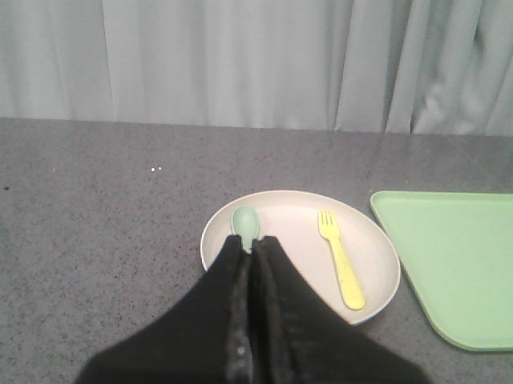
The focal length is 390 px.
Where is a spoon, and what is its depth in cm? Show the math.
Position in the image: (244, 223)
Edges: (232, 229), (258, 229)
Size in pixels = 258 - 232 = 26 px
Actual size ≈ 3.3 cm
Distance from the camera = focal length × actual size / size in pixels = 390 × 3.3 / 26 = 49.5 cm
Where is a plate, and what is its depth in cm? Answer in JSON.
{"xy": [287, 212], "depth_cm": 53.7}
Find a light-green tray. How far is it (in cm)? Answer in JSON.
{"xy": [451, 239], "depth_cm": 52.2}
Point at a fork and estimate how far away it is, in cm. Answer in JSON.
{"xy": [351, 291], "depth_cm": 42.2}
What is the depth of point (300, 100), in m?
0.780
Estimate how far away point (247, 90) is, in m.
0.764
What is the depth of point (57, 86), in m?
0.741
